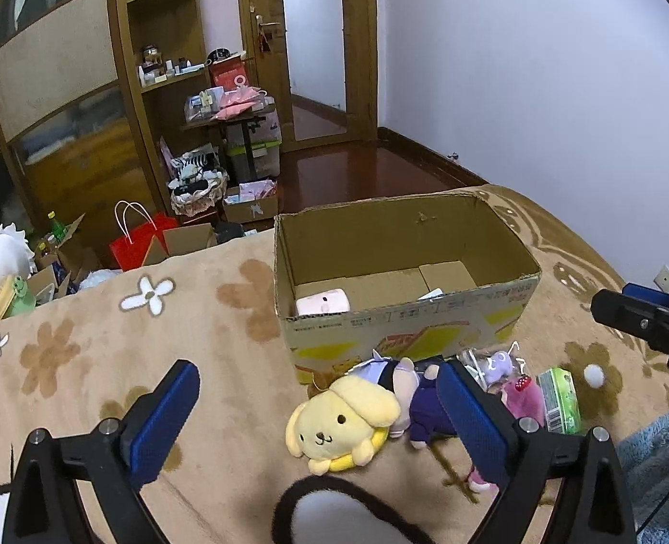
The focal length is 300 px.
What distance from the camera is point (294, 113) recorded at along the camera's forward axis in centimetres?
183.1

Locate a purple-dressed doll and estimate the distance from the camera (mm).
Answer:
(421, 405), 208 mm

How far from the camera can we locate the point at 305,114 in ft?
6.134

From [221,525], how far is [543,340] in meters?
0.399

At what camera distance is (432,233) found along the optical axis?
355 millimetres

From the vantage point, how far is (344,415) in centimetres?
18.4

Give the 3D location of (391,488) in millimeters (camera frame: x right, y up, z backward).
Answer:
(52, -185, -202)

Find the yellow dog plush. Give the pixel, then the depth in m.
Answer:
[342,424], 0.180 m

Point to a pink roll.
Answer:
(324, 302)

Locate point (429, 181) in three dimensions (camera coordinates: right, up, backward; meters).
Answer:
(0.567, 0.539, -1.646)

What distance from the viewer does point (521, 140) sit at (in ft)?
3.541

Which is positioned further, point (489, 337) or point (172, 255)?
point (172, 255)

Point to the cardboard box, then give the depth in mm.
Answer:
(412, 323), 232 mm

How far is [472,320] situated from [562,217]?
1.212 m

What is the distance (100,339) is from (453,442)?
45.7 centimetres

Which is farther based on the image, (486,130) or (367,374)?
(486,130)

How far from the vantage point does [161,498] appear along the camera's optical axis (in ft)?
0.589

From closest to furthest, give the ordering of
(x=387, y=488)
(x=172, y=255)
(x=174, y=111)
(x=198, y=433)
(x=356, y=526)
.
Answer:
(x=356, y=526)
(x=387, y=488)
(x=198, y=433)
(x=172, y=255)
(x=174, y=111)

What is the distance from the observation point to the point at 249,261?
41.8 cm

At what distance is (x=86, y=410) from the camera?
234 mm

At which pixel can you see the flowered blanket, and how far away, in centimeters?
[83,340], 30.9 centimeters

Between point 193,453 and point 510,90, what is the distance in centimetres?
160.3
